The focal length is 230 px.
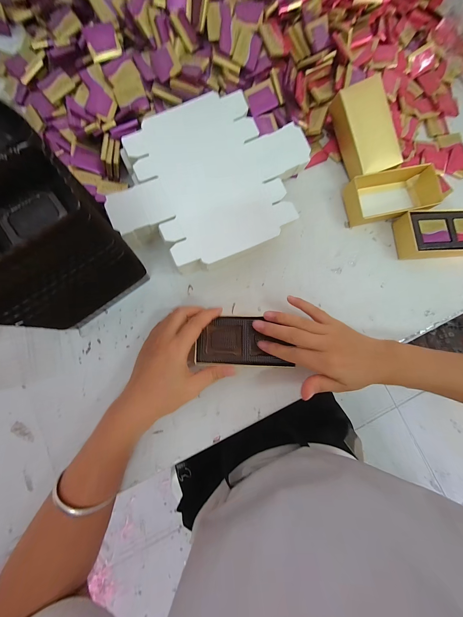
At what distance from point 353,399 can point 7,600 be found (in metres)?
1.088

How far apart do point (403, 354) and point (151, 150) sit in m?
0.368

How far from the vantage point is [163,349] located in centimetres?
22.6

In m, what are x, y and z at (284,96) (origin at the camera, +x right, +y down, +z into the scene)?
(0.075, -0.300, 0.323)

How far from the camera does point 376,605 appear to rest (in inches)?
6.07

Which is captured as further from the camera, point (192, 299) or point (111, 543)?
point (111, 543)

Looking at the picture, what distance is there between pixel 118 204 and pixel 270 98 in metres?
0.255

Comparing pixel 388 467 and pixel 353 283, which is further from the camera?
pixel 388 467

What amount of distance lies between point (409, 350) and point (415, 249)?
0.138 m

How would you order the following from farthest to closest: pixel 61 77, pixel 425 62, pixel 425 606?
pixel 425 62, pixel 61 77, pixel 425 606

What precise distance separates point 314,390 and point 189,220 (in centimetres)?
23.4

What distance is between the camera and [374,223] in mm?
326

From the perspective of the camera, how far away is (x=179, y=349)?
0.226 meters

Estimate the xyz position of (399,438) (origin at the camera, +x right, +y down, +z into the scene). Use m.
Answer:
(0.729, 0.564, 0.988)

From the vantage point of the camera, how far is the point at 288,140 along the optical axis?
27.8cm

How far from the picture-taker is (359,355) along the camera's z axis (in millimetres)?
238

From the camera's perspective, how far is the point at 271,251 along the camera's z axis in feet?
1.013

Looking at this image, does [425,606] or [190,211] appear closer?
[425,606]

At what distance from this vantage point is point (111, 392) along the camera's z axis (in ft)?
0.888

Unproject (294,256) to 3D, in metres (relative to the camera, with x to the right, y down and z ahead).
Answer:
(0.086, -0.070, 0.310)

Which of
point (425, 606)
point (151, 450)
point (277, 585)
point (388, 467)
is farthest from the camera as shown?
point (388, 467)

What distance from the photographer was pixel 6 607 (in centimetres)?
18.8

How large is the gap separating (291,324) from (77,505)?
262mm
